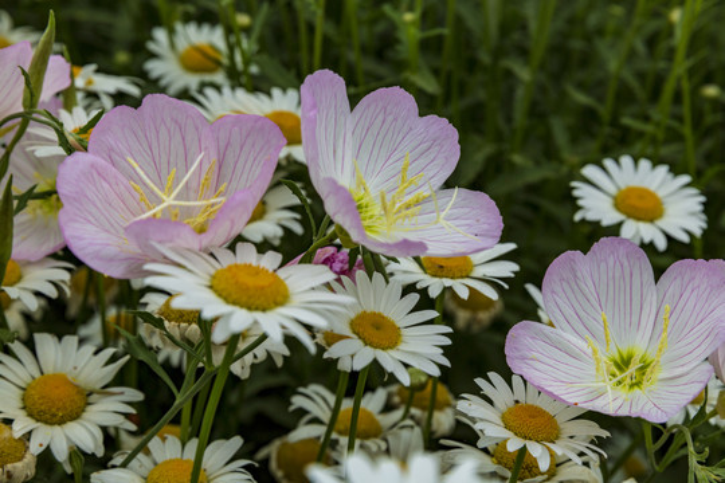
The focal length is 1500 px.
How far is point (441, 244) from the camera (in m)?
0.375
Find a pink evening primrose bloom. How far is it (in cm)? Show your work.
Pixel: (163, 183)
Edge pixels: (61, 226), (283, 137)
Apparent size = sqrt((283 - 61)^2 + (226 - 137)^2) = 239 px
True size ≈ 6.0 cm
Depth = focal length * true size / apparent size = 1500 * 6.0 / 239 = 37.7 cm
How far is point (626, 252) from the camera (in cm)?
40.6
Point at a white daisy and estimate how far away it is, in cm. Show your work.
Pixel: (247, 291)
Edge pixels: (145, 267), (341, 310)
Apparent size = sqrt((341 - 145)^2 + (310 - 267)^2) = 201 px
True size ≈ 4.5 cm
Depth = focal length * true size / apparent size = 1500 * 4.5 / 201 = 33.6 cm
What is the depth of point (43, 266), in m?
0.467
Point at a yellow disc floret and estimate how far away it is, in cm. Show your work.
Pixel: (250, 286)
Edge pixels: (211, 279), (289, 295)
Apparent size = sqrt((289 - 211)^2 + (295 - 279)^2) = 80 px
True size ≈ 1.8 cm
Depth = focal length * true size / apparent size = 1500 * 1.8 / 80 = 33.8 cm
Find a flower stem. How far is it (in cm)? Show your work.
Pixel: (333, 412)
Edge pixels: (318, 462), (345, 370)
Apparent size = sqrt((345 - 318)^2 + (462 - 370)^2) = 96 px
True size ≈ 2.6 cm
Depth = focal length * true size / apparent size = 1500 * 2.6 / 96 = 40.6 cm
